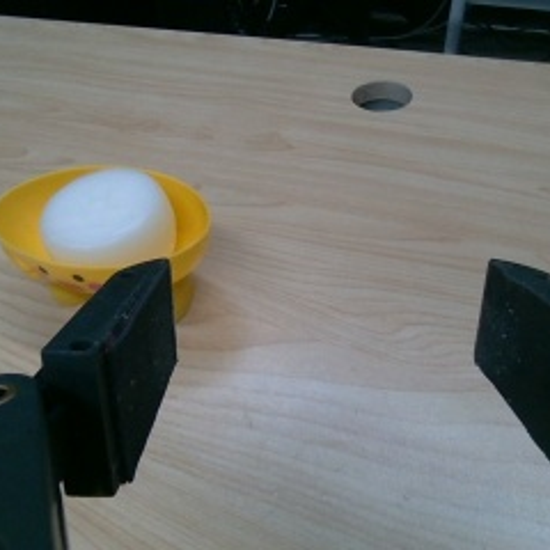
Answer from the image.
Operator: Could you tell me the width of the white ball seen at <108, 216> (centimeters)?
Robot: Probably around 6.4 cm.
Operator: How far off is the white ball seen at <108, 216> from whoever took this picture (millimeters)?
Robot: Its depth is about 241 mm.
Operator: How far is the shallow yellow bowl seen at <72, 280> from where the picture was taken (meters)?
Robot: Looks like 0.240 m.
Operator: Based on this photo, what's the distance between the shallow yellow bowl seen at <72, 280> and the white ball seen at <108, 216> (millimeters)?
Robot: Somewhere around 36 mm.
